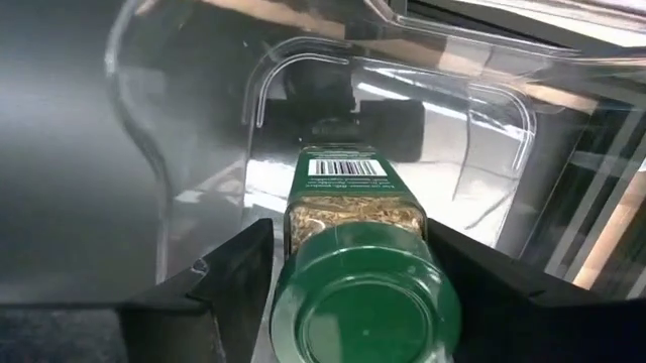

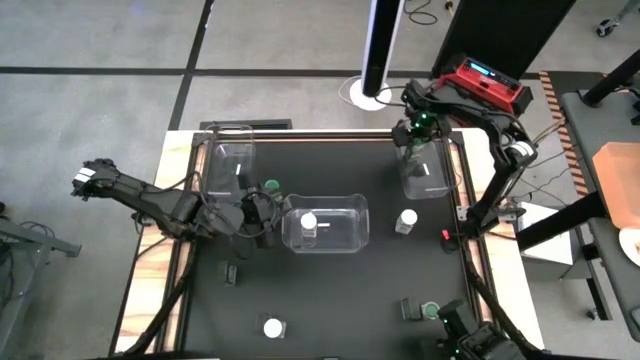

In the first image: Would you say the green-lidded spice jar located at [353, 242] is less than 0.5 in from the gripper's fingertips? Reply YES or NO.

NO

